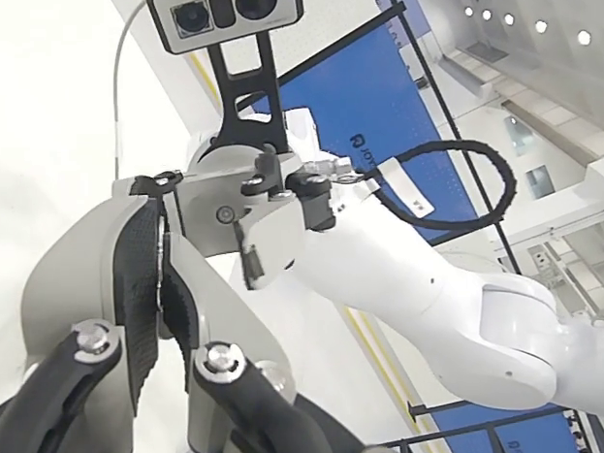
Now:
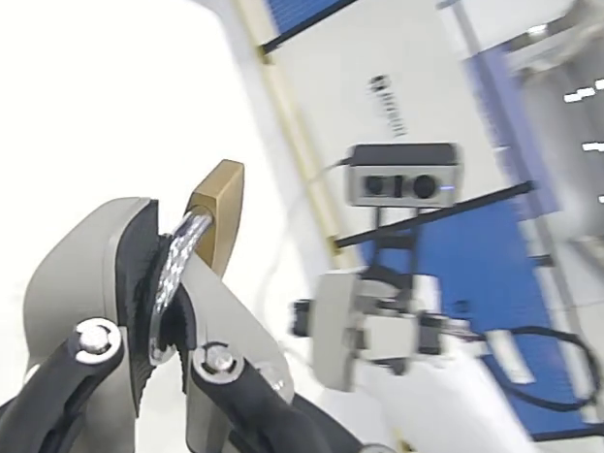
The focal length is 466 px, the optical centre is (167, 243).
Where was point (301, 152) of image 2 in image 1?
hidden
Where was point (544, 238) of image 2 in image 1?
[421, 60]
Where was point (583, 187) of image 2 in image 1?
[448, 4]
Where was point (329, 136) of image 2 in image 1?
out of view
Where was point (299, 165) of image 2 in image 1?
hidden
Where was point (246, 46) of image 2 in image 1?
out of view
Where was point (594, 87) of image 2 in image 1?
out of view
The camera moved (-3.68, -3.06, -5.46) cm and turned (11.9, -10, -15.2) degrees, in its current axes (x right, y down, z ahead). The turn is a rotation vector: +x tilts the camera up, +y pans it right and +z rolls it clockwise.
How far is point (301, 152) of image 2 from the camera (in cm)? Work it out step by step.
Match in image 1: hidden, so can't triangulate
Depth ≈ 319.1 cm
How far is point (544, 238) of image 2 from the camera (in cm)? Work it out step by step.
Match in image 1: (421, 60)
Lens distortion: too large to triangulate
Depth ≈ 250.8 cm
